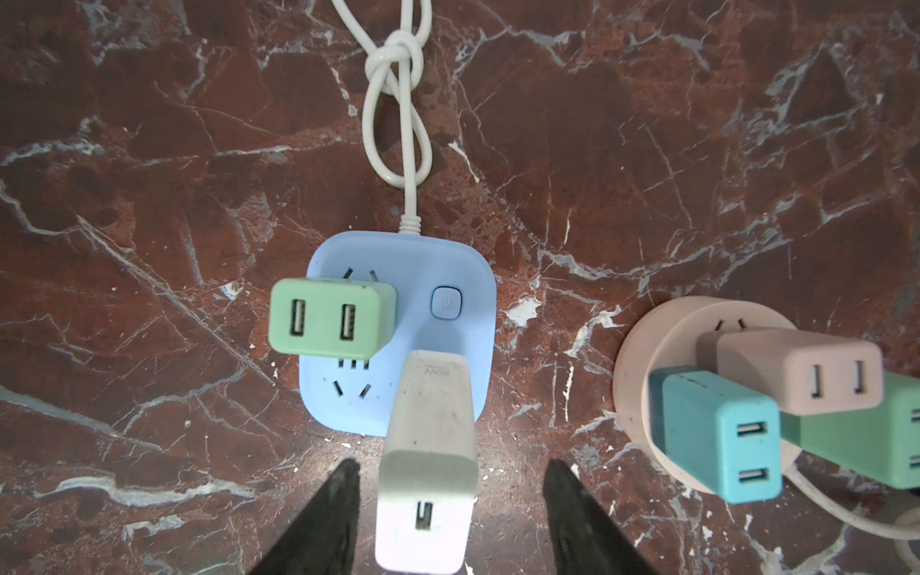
Would a block dropped immediately to the image-right of the light green plug located at (330, 318) crowd the space between the light green plug located at (330, 318) and the teal adapter located at (714, 420)? Return JSON.
Answer:
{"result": "yes"}
If a box is put right beside the teal adapter located at (714, 420) on its left-hand side in the picture, is it horizontally closer to the light green plug located at (330, 318) than the teal adapter located at (714, 420) is? Return JSON.
Answer:
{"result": "yes"}
